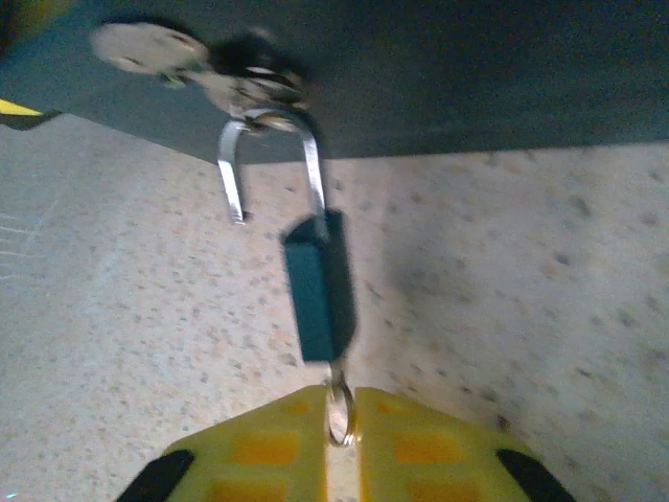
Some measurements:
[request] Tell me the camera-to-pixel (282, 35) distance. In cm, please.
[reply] 6
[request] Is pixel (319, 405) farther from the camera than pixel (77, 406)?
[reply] No.
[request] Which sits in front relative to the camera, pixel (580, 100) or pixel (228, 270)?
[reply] pixel (580, 100)
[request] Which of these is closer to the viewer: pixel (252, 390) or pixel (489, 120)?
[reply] pixel (489, 120)
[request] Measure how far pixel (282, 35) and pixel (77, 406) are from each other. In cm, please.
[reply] 23
